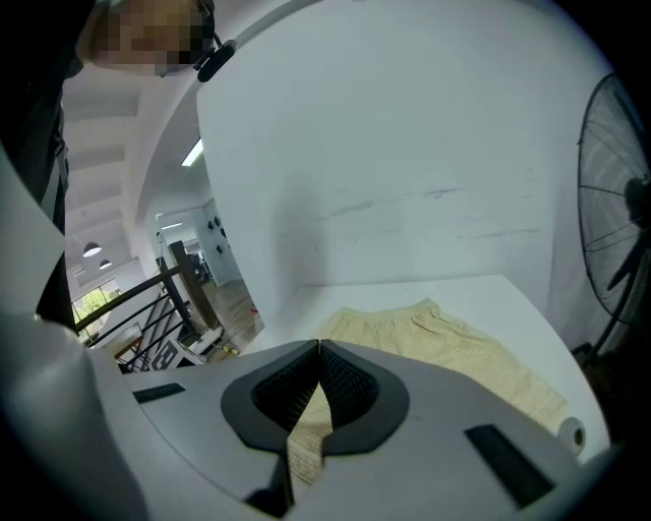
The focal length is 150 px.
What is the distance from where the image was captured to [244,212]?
26.92 inches

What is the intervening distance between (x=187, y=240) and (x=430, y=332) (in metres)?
5.037

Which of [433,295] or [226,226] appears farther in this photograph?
[226,226]

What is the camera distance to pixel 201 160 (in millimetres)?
2413

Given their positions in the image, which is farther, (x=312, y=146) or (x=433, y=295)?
(x=312, y=146)

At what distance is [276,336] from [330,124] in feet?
2.339

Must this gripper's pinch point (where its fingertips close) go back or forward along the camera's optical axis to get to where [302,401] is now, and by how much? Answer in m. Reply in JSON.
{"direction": "back", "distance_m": 0.029}

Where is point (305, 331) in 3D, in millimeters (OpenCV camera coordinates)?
(-53, 203, 425)

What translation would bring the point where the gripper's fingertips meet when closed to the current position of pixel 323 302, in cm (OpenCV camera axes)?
(0.7, 9.3, 42.8)

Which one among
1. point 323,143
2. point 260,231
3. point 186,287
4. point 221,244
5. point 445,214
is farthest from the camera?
point 221,244

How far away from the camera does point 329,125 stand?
0.420 metres

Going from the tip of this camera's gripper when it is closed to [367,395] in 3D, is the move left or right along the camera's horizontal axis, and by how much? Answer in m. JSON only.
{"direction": "right", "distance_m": 0.027}

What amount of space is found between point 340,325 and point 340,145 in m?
0.562

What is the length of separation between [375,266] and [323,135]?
1.620 ft

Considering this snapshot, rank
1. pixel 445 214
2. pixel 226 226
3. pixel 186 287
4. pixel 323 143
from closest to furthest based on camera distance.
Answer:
pixel 445 214 < pixel 323 143 < pixel 226 226 < pixel 186 287

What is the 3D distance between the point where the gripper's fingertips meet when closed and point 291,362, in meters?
0.034

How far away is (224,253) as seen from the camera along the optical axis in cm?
383.5

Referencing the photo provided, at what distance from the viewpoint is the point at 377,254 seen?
0.519m

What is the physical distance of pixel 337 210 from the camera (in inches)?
20.45

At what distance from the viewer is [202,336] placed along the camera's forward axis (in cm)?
193.9

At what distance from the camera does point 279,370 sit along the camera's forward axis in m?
0.065

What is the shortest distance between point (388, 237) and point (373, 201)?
0.126 metres

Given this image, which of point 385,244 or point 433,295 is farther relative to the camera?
point 385,244

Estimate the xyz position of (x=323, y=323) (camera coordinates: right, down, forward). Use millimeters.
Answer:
(0, 182, 438)

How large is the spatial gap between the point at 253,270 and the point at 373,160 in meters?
0.754

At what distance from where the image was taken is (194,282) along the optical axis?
1992 mm

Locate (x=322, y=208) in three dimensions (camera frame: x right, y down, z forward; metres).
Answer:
(-0.003, -0.194, 0.537)
